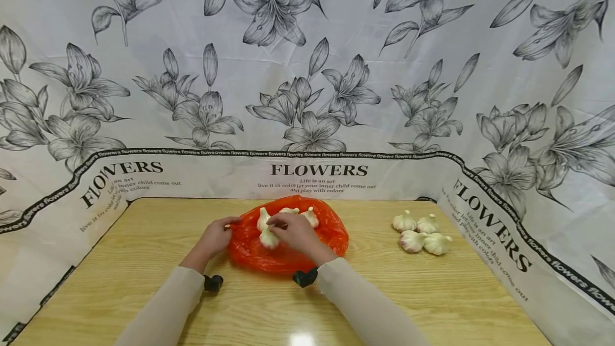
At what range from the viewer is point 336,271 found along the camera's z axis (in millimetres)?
431

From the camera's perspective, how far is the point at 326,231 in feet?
2.104

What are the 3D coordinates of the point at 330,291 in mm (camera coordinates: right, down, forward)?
(41, 240, 435)

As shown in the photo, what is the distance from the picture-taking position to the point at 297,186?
766 mm

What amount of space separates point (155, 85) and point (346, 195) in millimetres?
635

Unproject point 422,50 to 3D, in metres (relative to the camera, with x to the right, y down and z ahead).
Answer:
(0.259, -0.307, 0.557)

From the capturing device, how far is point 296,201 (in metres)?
0.695

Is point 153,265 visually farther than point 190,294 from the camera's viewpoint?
Yes

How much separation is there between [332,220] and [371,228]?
0.143 m

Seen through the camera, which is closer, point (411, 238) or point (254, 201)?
point (411, 238)

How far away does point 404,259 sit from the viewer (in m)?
0.623

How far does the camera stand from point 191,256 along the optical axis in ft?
1.522

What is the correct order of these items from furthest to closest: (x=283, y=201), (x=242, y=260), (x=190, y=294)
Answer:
(x=283, y=201), (x=242, y=260), (x=190, y=294)

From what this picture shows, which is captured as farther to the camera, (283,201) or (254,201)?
(254,201)

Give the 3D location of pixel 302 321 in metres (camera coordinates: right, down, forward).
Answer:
(-0.010, 0.328, 0.474)

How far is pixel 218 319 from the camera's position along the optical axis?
1.520ft

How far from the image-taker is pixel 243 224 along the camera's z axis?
611mm

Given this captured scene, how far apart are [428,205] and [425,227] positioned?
170 millimetres

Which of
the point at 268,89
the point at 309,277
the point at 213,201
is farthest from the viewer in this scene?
the point at 213,201

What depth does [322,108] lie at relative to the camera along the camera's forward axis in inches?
24.71

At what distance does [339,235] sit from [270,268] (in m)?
0.196

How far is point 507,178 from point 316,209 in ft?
1.500

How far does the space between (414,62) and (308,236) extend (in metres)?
0.499
